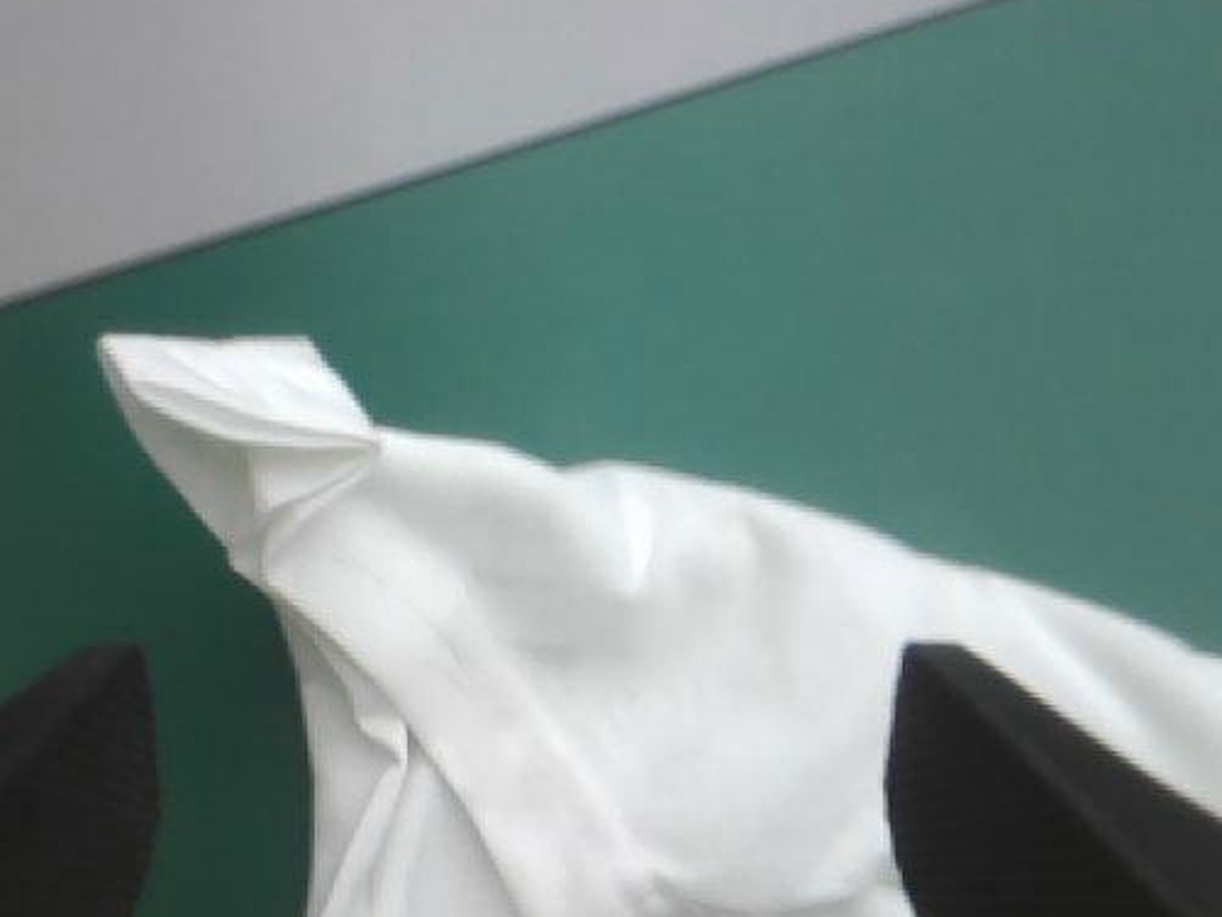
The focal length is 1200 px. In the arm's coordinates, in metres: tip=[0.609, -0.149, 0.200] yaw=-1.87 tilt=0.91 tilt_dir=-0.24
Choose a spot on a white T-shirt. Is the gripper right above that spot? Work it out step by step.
White T-shirt: at (601, 688)
Where the gripper would land: (583, 907)
Gap right in the picture ~ 0.006 m
Gap up in the picture ~ 0.041 m
Picture right, in the arm's axes = (cos(yaw), sin(yaw)) = (cos(-1.87), sin(-1.87)) = (-0.295, -0.956)
Picture up, in the arm's axes = (-sin(yaw), cos(yaw)) = (0.956, -0.295)
Move = gap right * picture right + gap up * picture up = 0.006 * (-0.295, -0.956) + 0.041 * (0.956, -0.295) = (0.037, -0.018) m
Target = tip + move = (0.609, -0.149) + (0.037, -0.018) = (0.646, -0.167) m
Distance to move = sqrt(0.037**2 + (-0.018)**2) = 0.041 m
Lined up (within 0.02 m)? 0.041 >= 0.02, so no
